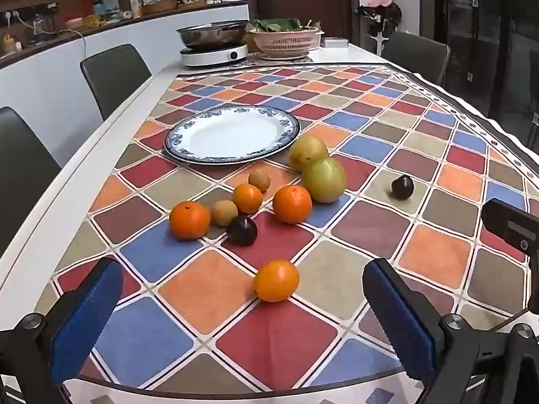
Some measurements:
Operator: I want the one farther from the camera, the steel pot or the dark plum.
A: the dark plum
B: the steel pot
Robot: B
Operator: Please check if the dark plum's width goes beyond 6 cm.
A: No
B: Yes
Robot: A
